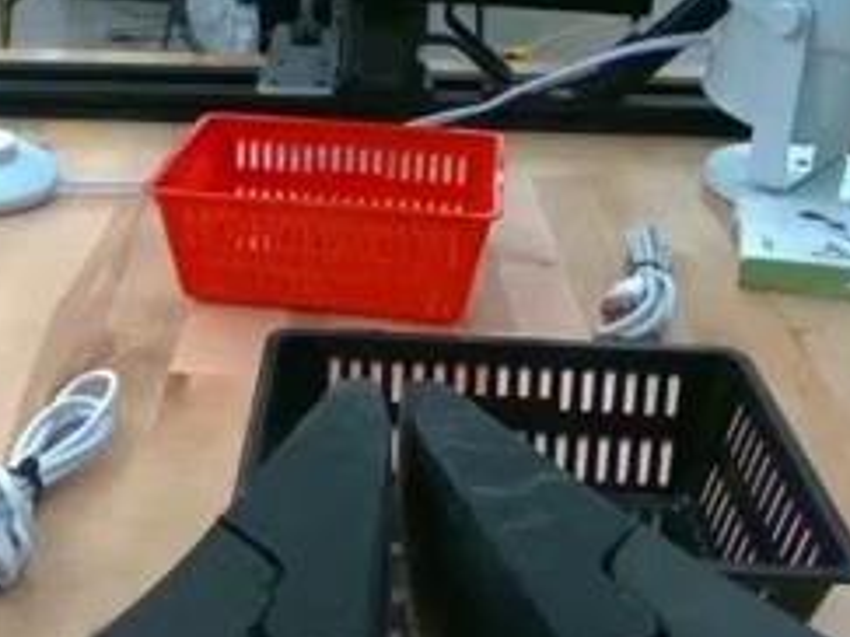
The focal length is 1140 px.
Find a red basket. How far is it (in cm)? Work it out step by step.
Position in the image: (330, 215)
Opposite edges: (160, 202), (488, 229)
Apparent size = sqrt((488 - 160)^2 + (229 - 202)^2) = 329 px
Physical size ≈ 14.4 cm
Depth = focal length * physical size / apparent size = 1140 * 14.4 / 329 = 49.9 cm
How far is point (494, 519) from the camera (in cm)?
7.6
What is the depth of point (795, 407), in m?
0.46
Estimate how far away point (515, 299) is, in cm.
52.8
